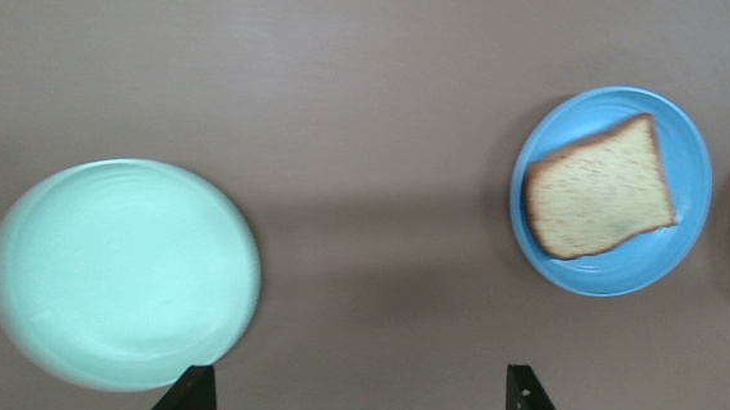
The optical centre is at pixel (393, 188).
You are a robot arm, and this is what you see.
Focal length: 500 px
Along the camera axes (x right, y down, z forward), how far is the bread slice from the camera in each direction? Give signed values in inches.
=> (7.4, 0.1, 17.8)
